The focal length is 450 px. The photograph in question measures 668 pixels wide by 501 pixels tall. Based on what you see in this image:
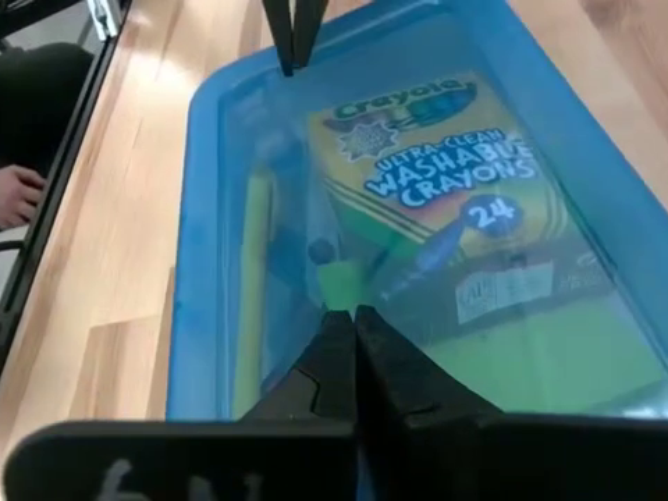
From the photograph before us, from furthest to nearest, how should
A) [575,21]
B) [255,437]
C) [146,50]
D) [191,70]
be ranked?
[146,50] > [191,70] > [575,21] > [255,437]

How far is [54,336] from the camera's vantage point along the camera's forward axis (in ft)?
0.738

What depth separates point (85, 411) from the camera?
0.639ft

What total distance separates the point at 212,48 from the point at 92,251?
0.177m

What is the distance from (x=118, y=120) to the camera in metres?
0.319

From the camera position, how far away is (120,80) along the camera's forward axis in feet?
1.154

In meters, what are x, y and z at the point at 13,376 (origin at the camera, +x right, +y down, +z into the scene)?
(-0.163, 0.064, 0.217)

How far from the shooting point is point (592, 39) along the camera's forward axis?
8.50 inches

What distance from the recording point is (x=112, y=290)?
0.230m

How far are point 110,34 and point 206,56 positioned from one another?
15.2cm

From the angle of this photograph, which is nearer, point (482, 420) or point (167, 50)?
point (482, 420)

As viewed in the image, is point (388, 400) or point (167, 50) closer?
point (388, 400)

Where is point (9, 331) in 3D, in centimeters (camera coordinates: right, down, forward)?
(-17.7, 4.4, 23.2)

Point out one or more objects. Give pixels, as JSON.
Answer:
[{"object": "blue case lid", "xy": [439, 209]}]

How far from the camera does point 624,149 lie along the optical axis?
181 mm

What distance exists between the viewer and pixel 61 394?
0.665 ft
